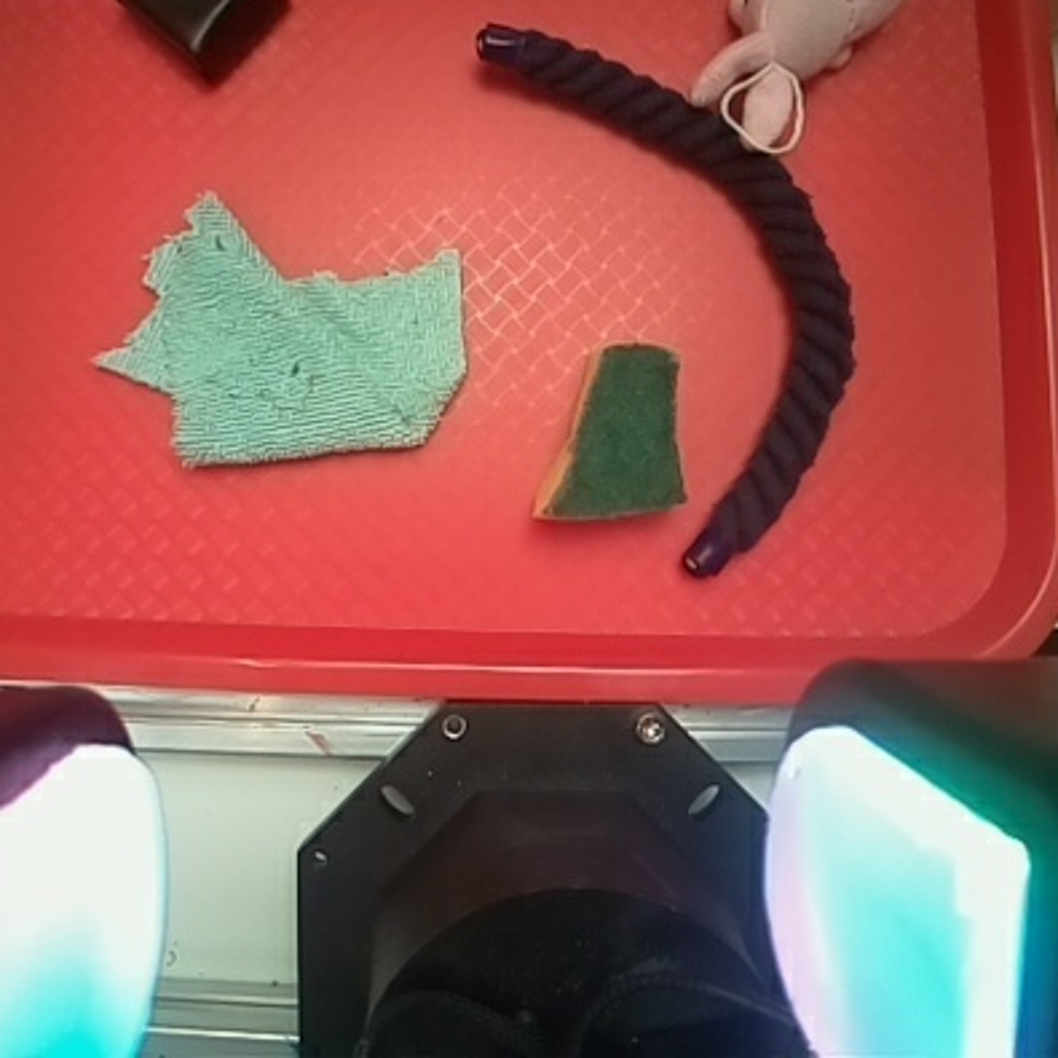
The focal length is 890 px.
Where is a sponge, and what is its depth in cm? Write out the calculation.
Position in the image: (620, 437)
Edge pixels: (604, 350), (611, 519)
Size in pixels = sqrt((611 - 604)**2 + (519 - 350)**2) = 169 px
True size ~ 5.1 cm
Depth = focal length * true size / size in pixels = 890 * 5.1 / 169 = 26.9 cm
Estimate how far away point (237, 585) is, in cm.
29.2
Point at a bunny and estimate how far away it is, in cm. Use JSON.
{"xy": [812, 9], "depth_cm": 28.1}
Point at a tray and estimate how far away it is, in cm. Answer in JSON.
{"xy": [419, 590], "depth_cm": 28.9}
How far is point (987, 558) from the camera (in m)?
0.283
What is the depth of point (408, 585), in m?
0.289
